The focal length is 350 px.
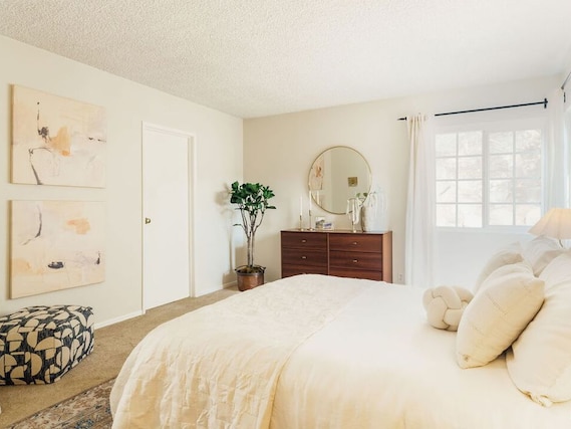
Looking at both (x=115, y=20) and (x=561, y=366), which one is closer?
(x=561, y=366)

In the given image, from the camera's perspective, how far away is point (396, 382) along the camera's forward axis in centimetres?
116

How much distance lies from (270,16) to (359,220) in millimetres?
2664

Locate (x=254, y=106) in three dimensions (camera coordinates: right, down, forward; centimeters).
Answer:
(-41, -145, 472)

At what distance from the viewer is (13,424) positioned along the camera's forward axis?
76.6 inches

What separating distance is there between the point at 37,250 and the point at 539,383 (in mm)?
3461

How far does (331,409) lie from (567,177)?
345cm

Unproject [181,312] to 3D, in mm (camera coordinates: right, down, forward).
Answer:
(-1152, 1090, 3916)

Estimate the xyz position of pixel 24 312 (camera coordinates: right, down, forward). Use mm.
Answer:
(-1938, 732, 2677)

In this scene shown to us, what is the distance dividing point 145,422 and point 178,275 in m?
3.04

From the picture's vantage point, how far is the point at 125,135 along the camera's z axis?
12.2 ft

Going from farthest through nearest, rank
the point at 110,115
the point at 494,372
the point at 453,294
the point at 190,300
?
the point at 190,300, the point at 110,115, the point at 453,294, the point at 494,372

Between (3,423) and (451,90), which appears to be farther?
(451,90)

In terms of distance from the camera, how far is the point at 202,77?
365cm

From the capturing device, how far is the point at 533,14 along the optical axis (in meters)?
2.36

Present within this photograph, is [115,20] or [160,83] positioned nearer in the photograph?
[115,20]

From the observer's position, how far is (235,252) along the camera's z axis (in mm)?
5323

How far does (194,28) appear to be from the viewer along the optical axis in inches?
104

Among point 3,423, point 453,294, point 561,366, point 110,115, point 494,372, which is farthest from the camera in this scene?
point 110,115

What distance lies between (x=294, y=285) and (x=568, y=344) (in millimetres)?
1648

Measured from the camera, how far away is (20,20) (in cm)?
259

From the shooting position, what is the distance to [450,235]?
404 centimetres

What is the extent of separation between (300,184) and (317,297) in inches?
117
